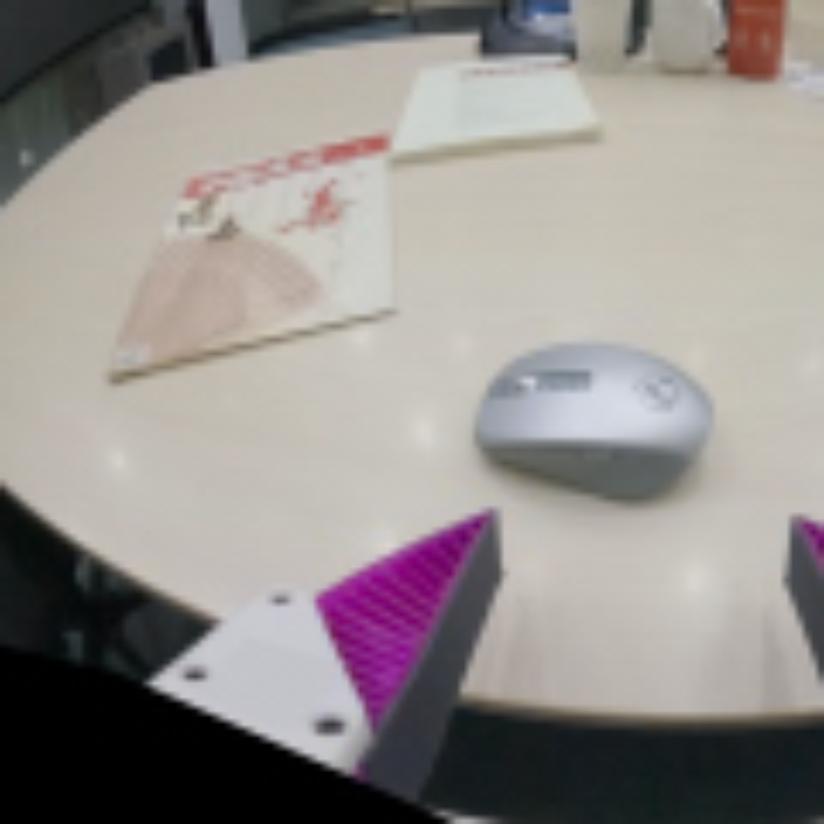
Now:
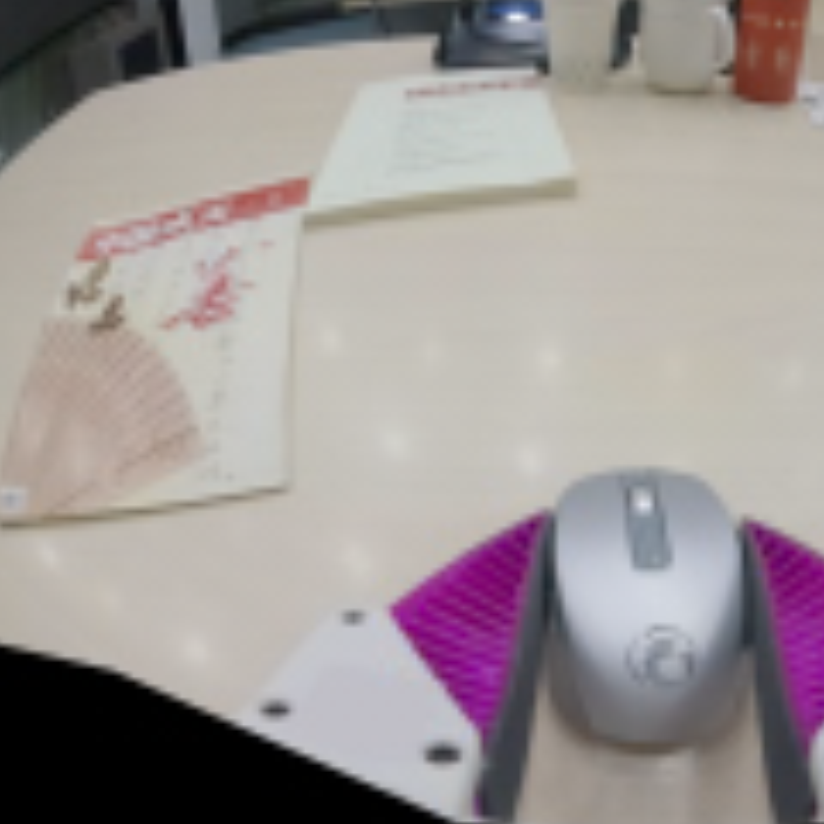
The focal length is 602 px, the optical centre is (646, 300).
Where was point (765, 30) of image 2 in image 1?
[751, 19]
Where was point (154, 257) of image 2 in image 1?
[259, 190]
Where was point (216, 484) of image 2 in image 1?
[338, 314]
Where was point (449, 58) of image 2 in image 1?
[492, 48]
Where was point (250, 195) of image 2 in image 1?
[339, 146]
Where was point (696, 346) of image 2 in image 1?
[687, 228]
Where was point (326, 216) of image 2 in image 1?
[407, 156]
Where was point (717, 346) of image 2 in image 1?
[702, 228]
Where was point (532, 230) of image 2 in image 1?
[568, 162]
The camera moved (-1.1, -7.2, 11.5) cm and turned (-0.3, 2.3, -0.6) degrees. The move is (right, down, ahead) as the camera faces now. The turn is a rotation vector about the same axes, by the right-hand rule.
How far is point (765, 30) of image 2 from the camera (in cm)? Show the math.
Match in image 1: (751, 19)
Lens distortion: too large to triangulate
Estimated depth ≈ 50.3 cm
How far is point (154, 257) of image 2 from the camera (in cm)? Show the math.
Match in image 1: (259, 190)
Lens distortion: too large to triangulate
Estimated depth ≈ 30.7 cm
